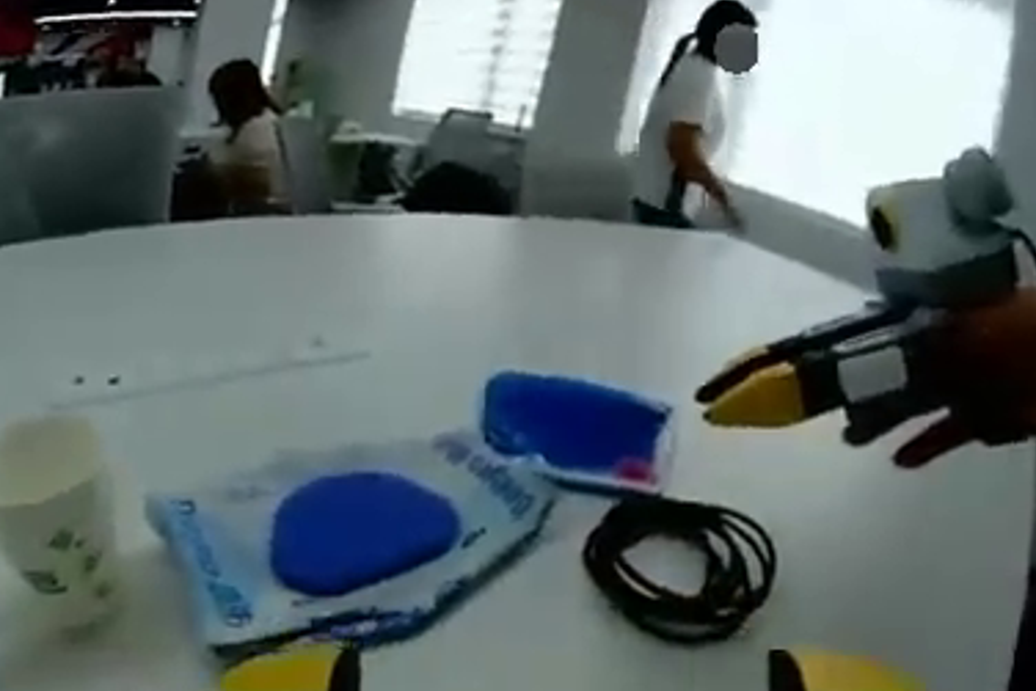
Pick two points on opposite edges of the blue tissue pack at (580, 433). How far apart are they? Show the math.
Actual size ≈ 14.1 cm
Opposite edges: (482, 414), (668, 451)
Size in pixels = √((668 - 482)² + (451 - 414)²) = 190 px
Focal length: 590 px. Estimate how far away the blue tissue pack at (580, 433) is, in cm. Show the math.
Depth = focal length · actual size / size in pixels = 590 · 14.1 / 190 = 43.8 cm
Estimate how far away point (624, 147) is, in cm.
278.7
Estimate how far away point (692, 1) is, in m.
2.414
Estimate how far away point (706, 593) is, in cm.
31.0
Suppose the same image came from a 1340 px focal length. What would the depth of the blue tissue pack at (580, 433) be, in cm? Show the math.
Depth = focal length · actual size / size in pixels = 1340 · 14.1 / 190 = 99.4 cm
